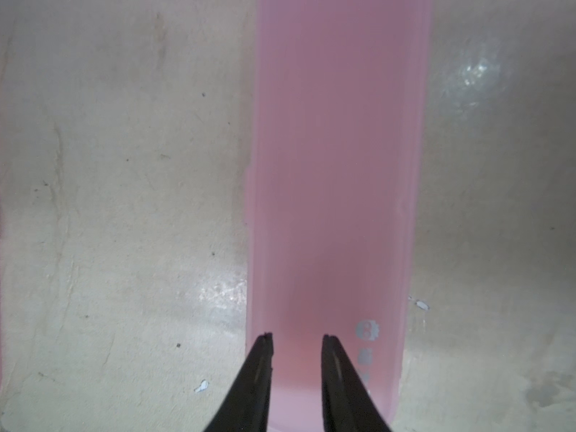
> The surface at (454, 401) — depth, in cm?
12.9
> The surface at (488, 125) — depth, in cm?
11.7
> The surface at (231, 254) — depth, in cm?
13.6
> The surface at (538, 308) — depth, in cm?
12.0
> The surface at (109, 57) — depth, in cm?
13.6
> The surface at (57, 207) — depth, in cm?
14.5
